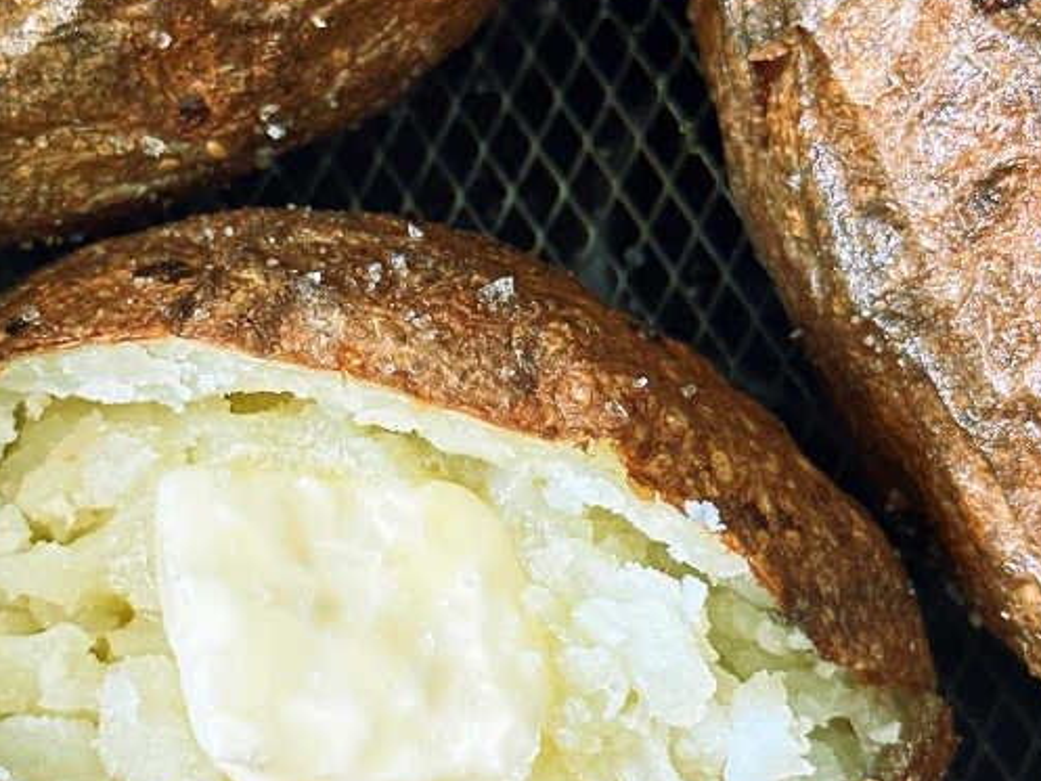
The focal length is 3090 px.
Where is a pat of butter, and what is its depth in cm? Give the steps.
Pixel: (348, 637)
Opposite edges: (156, 524), (537, 746)
Apparent size = √((537 - 156)² + (746 - 524)²) = 441 px
Physical size ≈ 4.4 cm
Depth = focal length · physical size / apparent size = 3090 · 4.4 / 441 = 30.8 cm
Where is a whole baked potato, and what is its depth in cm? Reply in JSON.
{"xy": [365, 689], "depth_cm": 30.7}
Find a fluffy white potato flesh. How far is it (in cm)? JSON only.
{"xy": [355, 650], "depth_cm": 30.9}
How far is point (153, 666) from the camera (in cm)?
31.4
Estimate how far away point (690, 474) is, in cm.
31.7
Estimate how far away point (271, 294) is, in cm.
31.5
